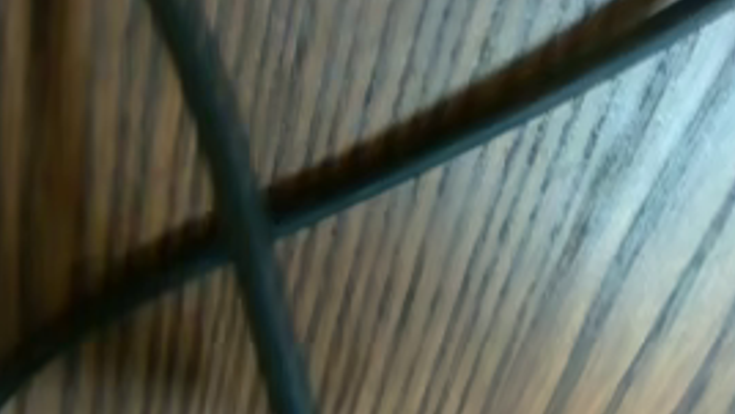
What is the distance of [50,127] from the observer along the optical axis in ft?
0.30

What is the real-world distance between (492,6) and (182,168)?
37mm

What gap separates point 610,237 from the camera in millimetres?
112

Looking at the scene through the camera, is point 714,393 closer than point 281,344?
No

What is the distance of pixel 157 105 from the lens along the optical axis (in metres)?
0.09

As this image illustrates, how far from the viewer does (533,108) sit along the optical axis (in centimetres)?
10.0

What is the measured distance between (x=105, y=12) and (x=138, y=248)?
2.6 centimetres

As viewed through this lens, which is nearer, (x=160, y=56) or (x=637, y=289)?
(x=160, y=56)

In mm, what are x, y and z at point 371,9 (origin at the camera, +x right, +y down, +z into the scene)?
(0, -20, 92)

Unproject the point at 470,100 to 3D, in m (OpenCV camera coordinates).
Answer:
(0.011, -0.011, 0.099)

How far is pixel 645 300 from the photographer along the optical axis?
119mm

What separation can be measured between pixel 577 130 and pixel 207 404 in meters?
0.06

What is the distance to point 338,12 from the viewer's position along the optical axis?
9.2 centimetres

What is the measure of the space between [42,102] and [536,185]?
0.06m

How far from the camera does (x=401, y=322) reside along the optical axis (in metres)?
0.11

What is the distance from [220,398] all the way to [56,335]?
2.2 cm

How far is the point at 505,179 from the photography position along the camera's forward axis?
0.10 metres

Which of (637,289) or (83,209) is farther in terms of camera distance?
(637,289)

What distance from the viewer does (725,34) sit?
10.2cm

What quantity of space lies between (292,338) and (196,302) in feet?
0.04

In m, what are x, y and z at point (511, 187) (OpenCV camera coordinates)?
(0.017, -0.002, 0.106)
